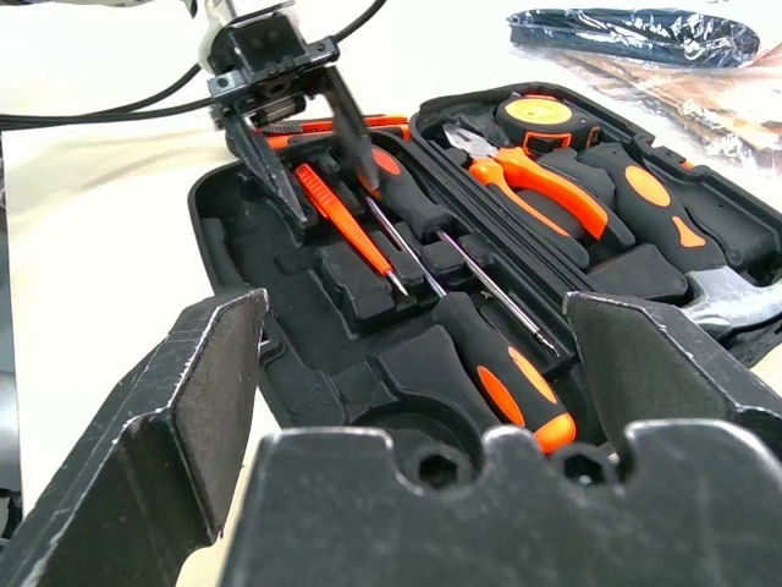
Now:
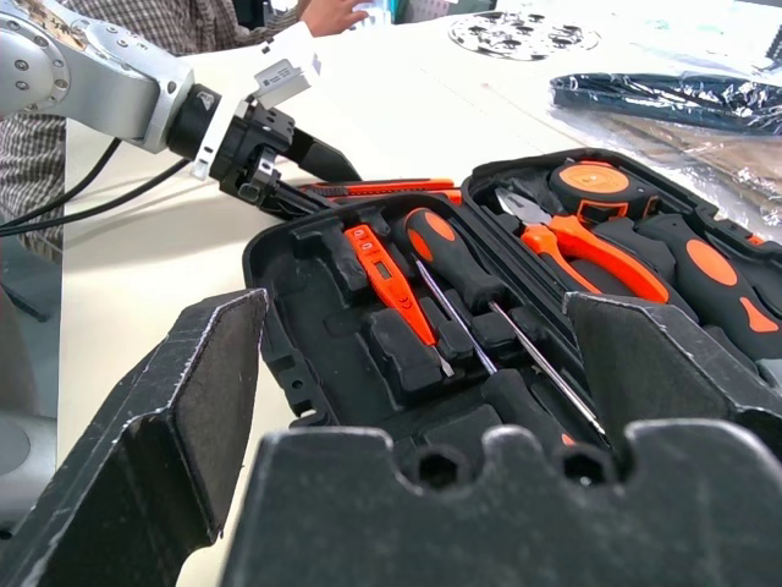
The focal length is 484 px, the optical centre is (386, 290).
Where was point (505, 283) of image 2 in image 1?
[453, 213]
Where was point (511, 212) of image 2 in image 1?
[459, 146]
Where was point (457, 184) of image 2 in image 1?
[405, 119]
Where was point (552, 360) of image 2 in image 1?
[501, 283]
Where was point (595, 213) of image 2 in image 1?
[540, 144]
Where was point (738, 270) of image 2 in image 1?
[672, 193]
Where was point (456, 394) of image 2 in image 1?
[409, 320]
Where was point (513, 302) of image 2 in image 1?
[461, 231]
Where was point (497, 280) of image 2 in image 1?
[445, 210]
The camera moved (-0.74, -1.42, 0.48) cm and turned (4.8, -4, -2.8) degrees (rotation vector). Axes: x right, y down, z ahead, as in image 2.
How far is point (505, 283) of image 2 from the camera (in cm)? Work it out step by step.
Match in image 1: (453, 213)
Lens distortion: small
Without the rotation = (453, 213) rotated by (-4.8, 4, 2.8) degrees = (490, 258)
Disparity in y = 258 - 283 = -25 px
Pixels from centre = 258 - 290 = -32 px
Depth = (focal length × move down - pixels from centre × move ahead) / disparity = (484 × (-1.42) - (-32) × 0.48) / (-25) = (-687.28 - (-15.36)) / (-25) = -671.92 / (-25) = 26.9 cm
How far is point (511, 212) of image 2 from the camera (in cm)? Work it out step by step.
Match in image 1: (459, 146)
Lens distortion: small
Without the rotation = (459, 146) rotated by (-4.8, 4, 2.8) degrees = (498, 192)
Disparity in y = 192 - 212 = -20 px
Pixels from centre = 192 - 290 = -98 px
Depth = (focal length × move down - pixels from centre × move ahead) / disparity = (484 × (-1.42) - (-98) × 0.48) / (-20) = (-687.28 - (-47.04)) / (-20) = -640.24 / (-20) = 32.0 cm
